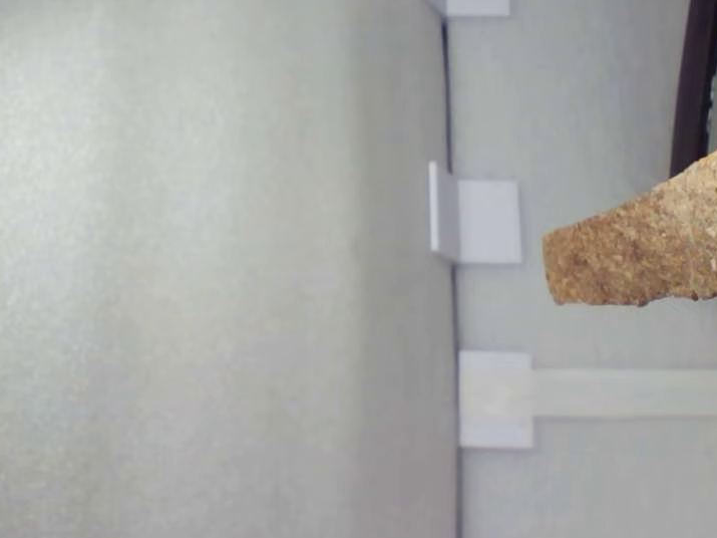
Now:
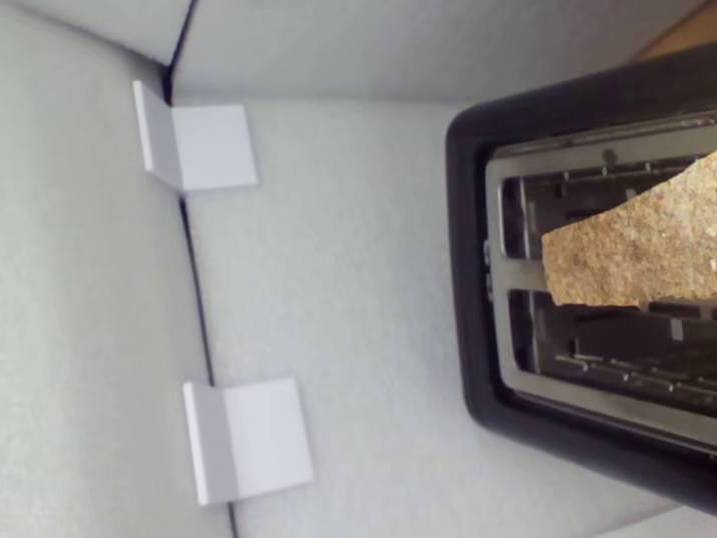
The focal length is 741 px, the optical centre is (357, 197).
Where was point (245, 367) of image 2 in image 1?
[477, 167]
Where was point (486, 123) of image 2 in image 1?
out of view
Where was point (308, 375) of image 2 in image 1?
[530, 180]
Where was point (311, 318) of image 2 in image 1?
[540, 135]
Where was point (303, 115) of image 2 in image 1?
out of view
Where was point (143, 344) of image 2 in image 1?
[404, 125]
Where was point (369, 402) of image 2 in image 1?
[581, 212]
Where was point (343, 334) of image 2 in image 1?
[566, 153]
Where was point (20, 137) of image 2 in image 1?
out of view
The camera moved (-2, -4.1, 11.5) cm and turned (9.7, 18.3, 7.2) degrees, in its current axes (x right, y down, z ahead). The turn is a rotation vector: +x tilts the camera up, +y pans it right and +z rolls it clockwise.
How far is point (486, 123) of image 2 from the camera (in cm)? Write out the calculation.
Match in image 1: out of view, so can't triangulate
Depth ≈ 52.2 cm
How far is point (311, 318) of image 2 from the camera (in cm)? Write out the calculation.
Match in image 1: (540, 135)
Lens distortion: small
With the camera's turn undone = (540, 135) rotated by (-9.7, -18.3, -7.2) degrees = (299, 254)
Shift in y = 254 − 318 = -64 px
Pixels from centre = 254 − 197 = 57 px
Depth = (focal length × move down − pixels from centre × move ahead) ÷ shift = (741 × (-4.1) − 57 × 11.5) ÷ (-64) = (-3038.1 − 655.5) ÷ (-64) = -3693.6 ÷ (-64) = 57.7 cm
